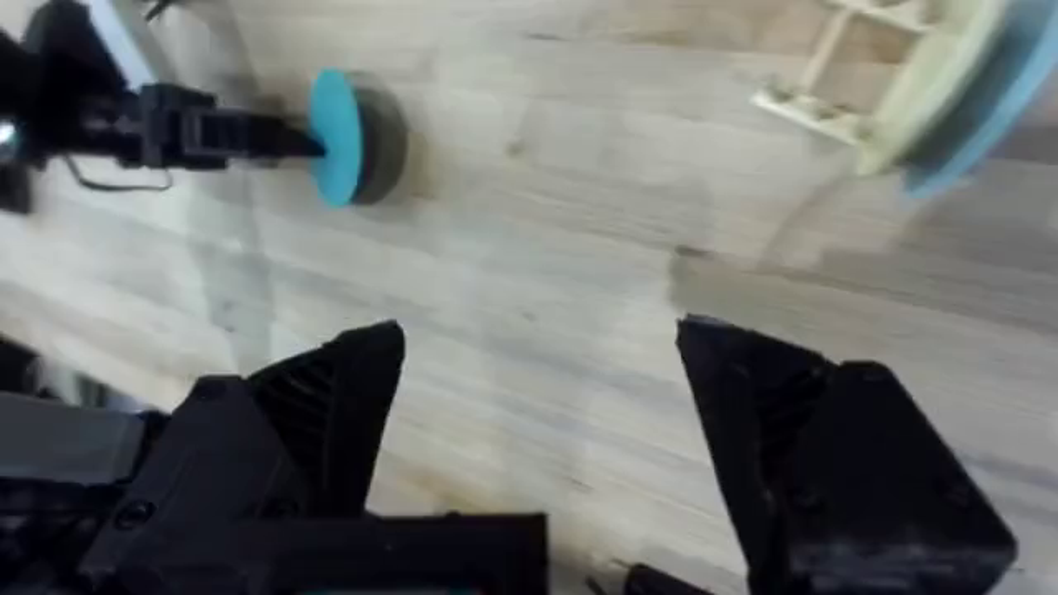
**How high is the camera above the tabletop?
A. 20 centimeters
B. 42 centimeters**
B.

